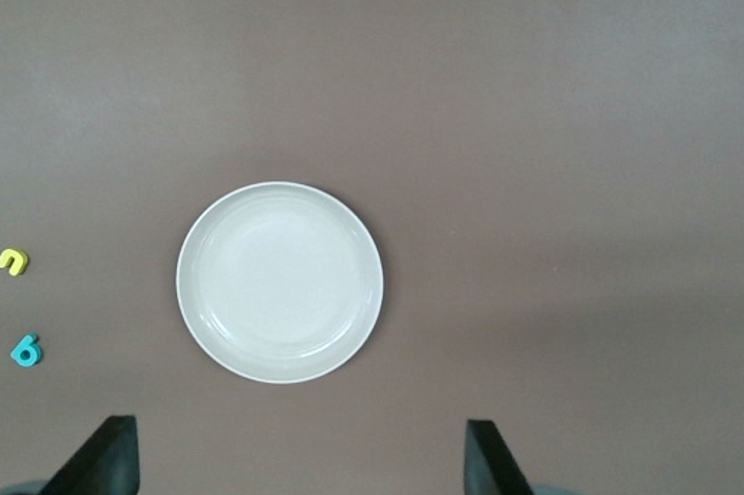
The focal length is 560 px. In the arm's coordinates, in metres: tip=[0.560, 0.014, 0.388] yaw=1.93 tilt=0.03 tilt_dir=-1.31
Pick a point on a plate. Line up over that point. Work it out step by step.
Plate: pixel (279, 281)
Going straight down, the gripper lands at: (341, 246)
Gap right in the picture ≈ -0.061 m
Gap up in the picture ≈ -0.036 m
Picture right, in the arm's axes = (cos(yaw), sin(yaw)) = (cos(1.93), sin(1.93)) = (-0.352, 0.936)
Picture up, in the arm's axes = (-sin(yaw), cos(yaw)) = (-0.936, -0.352)
Move = gap right × picture right + gap up × picture up = -0.061 × (-0.352, 0.936) + (-0.036) × (-0.936, -0.352) = (0.055, -0.044) m
New position = tip + move = (0.560, 0.014) + (0.055, -0.044) = (0.615, -0.030) m
Length of the move = √(0.055² + (-0.044)²) = 0.070 m
Lined up before moving (within 0.02 m)? 0.070 ≥ 0.02, so no
